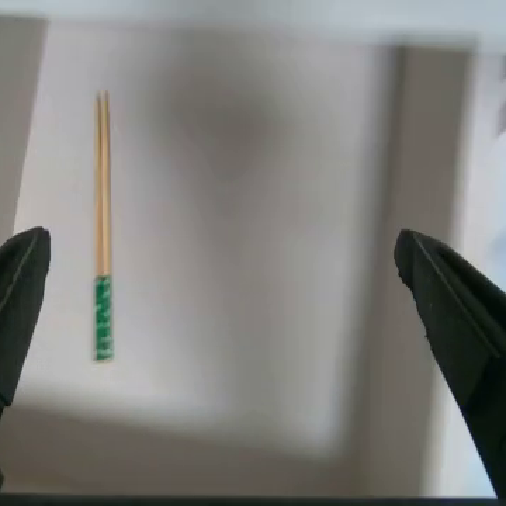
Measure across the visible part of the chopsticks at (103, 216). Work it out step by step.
True span ≈ 23.7 cm
Opposite edges: (103, 92), (103, 360)
Span in pixels = 360 - 92 = 268 px
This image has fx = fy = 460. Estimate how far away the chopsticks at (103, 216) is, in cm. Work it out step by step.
Distance from the camera = focal length · true span / span in pixels = 460 · 23.7 / 268 = 40.7 cm
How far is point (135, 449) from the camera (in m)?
0.394
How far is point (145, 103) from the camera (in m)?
0.409
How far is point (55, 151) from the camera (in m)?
0.408
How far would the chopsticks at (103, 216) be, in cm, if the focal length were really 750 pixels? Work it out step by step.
Distance from the camera = focal length · true span / span in pixels = 750 · 23.7 / 268 = 66.3 cm
